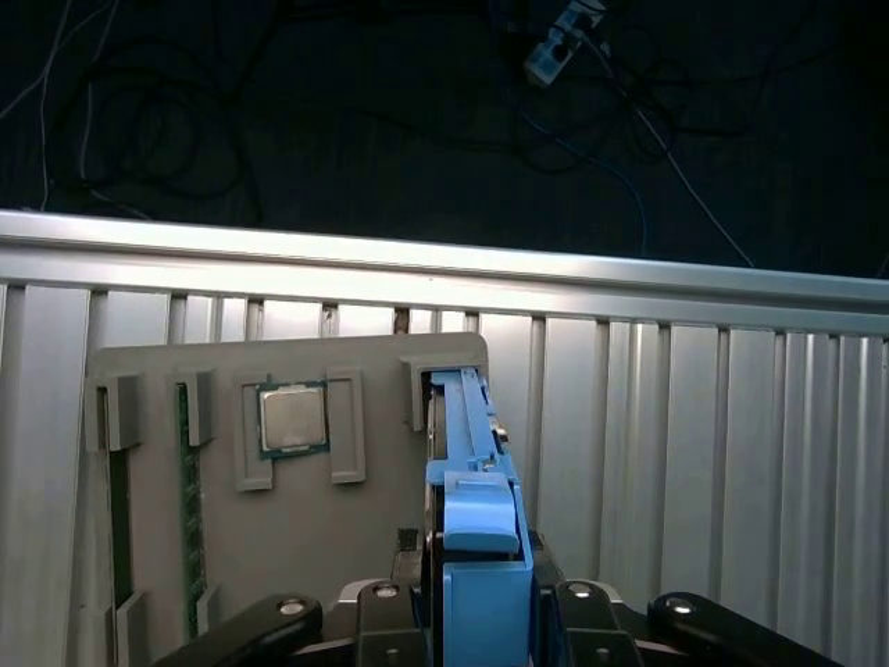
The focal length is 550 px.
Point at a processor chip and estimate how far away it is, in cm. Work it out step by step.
Pixel: (292, 409)
Edge pixels: (290, 384), (294, 454)
Span in pixels = √((294 - 290)² + (454 - 384)²) = 70 px
Physical span ≈ 3.7 cm
Distance from the camera = focal length · physical span / span in pixels = 550 · 3.7 / 70 = 29.1 cm
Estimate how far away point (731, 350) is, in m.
0.341
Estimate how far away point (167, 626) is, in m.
0.276
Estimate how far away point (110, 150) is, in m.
1.078
